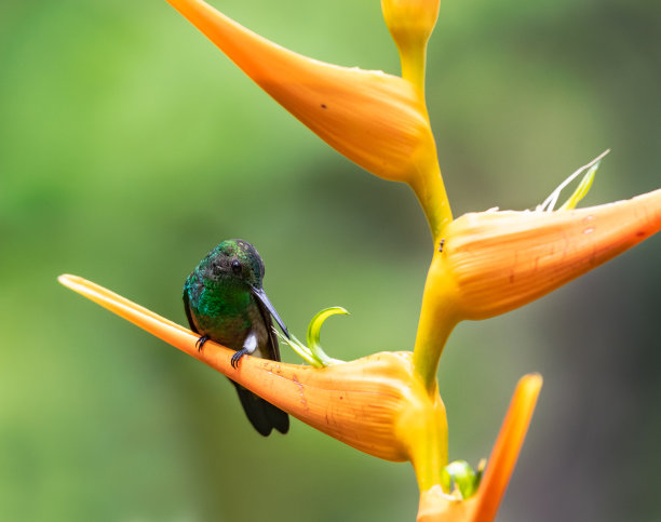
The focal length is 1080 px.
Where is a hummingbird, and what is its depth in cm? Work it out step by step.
Location: (235, 317)
Edge pixels: (216, 248), (270, 431)
Size in pixels = sqrt((270 - 216)**2 + (431 - 248)**2) = 191 px
Actual size ~ 8.1 cm
Depth = focal length * actual size / size in pixels = 1080 * 8.1 / 191 = 45.8 cm
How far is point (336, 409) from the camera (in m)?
0.311
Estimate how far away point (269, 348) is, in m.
0.478
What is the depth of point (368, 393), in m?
0.307
